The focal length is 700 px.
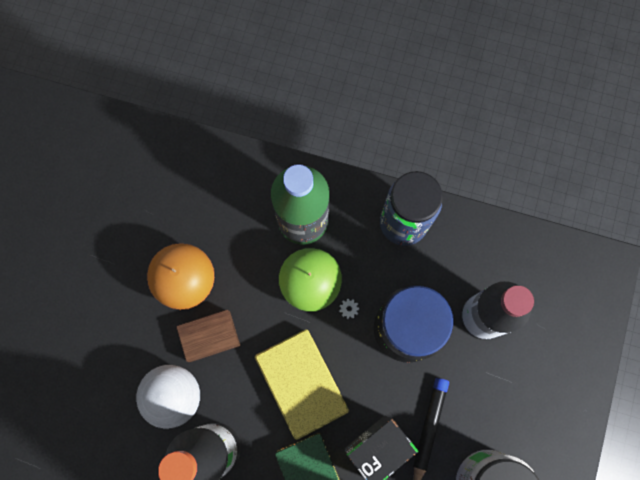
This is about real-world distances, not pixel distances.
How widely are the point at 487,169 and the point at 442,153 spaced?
0.107 m

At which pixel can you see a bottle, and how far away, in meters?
(301,204), 0.745 meters

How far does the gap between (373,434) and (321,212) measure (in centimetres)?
24.5

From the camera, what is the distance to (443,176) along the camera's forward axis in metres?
1.570

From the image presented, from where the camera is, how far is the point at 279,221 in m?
0.816

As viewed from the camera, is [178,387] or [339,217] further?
[339,217]

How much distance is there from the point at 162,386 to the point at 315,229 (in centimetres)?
24.8

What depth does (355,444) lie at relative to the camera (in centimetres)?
78.2

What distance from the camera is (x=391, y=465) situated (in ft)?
2.433

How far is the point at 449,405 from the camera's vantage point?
0.843 metres

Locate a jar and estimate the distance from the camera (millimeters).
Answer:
(413, 324), 759 millimeters

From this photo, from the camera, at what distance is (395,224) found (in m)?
0.799

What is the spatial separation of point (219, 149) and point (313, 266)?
0.218 meters

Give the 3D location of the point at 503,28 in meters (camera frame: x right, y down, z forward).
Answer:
(0.431, -0.497, 1.646)

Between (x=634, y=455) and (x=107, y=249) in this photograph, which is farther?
(x=634, y=455)

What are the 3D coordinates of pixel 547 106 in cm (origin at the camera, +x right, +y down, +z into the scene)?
(52.1, -30.6, 160.4)

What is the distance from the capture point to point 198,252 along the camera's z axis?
0.828 metres

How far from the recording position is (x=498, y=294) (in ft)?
2.400
